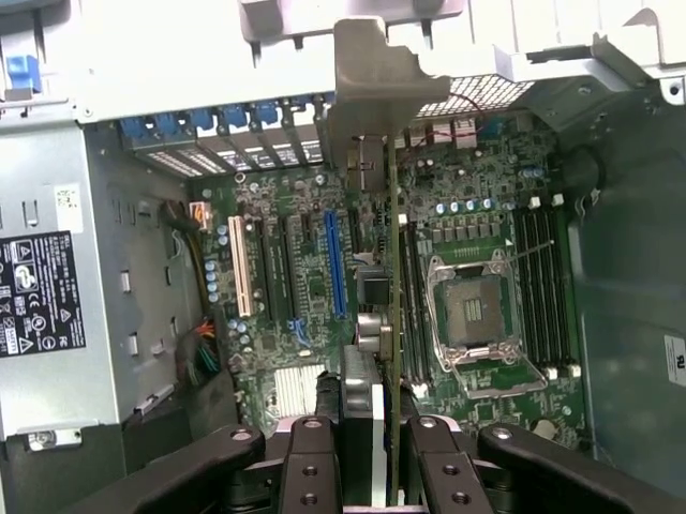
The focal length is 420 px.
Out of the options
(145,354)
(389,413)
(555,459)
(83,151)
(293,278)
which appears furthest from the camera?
(293,278)

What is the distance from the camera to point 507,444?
97mm

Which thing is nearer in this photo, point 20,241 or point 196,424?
point 20,241

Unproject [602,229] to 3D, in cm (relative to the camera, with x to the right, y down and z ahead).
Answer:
(20.1, -2.5, 32.3)

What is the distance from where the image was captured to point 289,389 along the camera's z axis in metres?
0.37

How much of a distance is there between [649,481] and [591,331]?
0.371ft

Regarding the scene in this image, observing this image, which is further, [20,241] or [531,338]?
[531,338]

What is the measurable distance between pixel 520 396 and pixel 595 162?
0.21 m

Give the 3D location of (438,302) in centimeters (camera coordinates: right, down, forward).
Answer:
(8.5, 3.6, 37.1)

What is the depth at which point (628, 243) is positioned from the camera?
29.1 cm

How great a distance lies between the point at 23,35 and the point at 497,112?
43.0cm

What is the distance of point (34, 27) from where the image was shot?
1.257 ft

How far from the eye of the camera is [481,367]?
0.37 meters

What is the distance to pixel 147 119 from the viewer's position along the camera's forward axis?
255 mm

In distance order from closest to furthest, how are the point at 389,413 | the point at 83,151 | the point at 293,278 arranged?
1. the point at 389,413
2. the point at 83,151
3. the point at 293,278

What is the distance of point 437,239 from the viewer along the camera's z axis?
1.209ft

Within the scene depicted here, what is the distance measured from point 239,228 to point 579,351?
1.039ft

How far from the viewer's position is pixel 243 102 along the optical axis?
0.22m

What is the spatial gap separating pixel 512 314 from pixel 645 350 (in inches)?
4.04

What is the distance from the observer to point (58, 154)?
227 millimetres

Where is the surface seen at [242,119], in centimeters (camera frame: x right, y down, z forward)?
(-5.9, -8.6, 25.2)

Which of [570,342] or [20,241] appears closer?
[20,241]

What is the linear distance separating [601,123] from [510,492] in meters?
0.29
